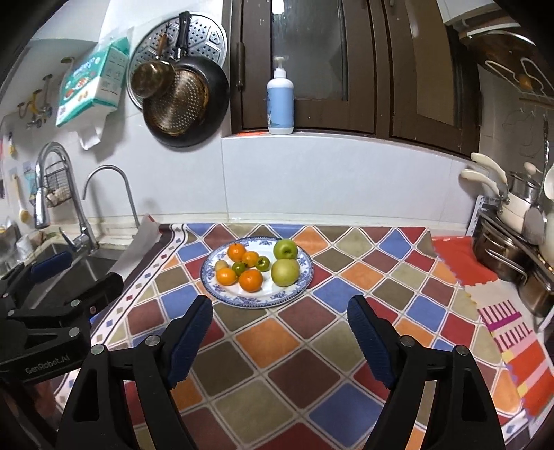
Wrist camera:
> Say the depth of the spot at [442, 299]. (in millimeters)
313 mm
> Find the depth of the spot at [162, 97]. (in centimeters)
33.7 cm
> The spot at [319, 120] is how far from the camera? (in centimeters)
45.8 cm
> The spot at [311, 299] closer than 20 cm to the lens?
no
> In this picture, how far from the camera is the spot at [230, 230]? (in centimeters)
51.1 cm
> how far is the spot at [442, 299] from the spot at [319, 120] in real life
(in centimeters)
48.5 cm
